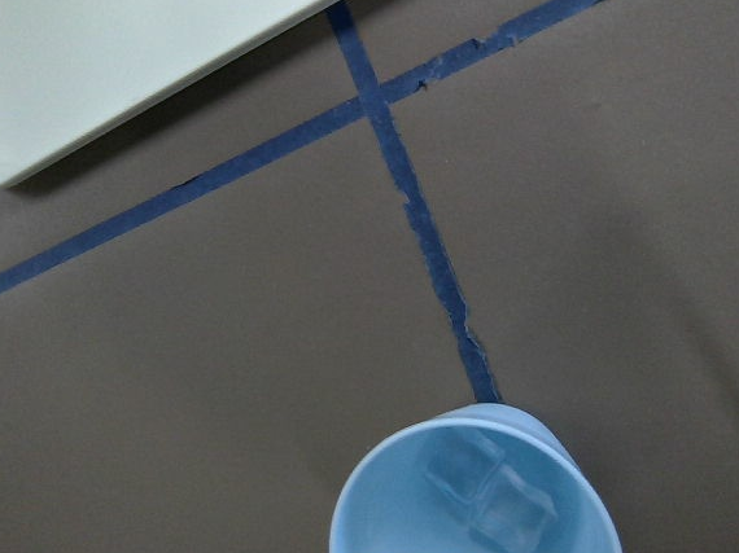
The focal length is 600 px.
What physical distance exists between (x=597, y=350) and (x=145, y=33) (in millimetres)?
246

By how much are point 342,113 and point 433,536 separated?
0.17 meters

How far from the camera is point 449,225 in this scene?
0.24 m

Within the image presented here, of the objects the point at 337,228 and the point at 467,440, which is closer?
the point at 467,440

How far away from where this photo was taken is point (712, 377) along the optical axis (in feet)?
0.71

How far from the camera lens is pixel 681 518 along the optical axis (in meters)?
0.22

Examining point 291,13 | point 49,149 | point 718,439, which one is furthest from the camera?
point 49,149

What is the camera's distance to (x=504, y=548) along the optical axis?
220 mm

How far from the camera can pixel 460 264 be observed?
242 millimetres

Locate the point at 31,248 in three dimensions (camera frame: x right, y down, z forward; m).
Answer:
(-0.169, -0.014, 0.300)

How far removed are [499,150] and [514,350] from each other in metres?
0.08

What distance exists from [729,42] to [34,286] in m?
0.32

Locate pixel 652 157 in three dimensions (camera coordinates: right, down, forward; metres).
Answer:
(0.106, -0.045, 0.223)

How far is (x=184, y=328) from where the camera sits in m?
0.28

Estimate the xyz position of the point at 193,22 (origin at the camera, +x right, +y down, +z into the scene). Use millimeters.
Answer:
(-81, -117, 277)

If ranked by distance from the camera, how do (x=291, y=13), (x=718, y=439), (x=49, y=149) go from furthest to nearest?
(x=49, y=149)
(x=291, y=13)
(x=718, y=439)

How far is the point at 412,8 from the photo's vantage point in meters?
0.25

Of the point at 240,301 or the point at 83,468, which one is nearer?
the point at 240,301

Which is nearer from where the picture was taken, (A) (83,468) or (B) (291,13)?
(B) (291,13)

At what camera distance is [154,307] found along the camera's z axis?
11.03 inches

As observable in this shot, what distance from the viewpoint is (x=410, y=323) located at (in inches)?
9.72

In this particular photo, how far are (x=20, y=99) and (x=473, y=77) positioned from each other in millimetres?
228

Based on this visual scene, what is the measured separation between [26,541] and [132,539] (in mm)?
62
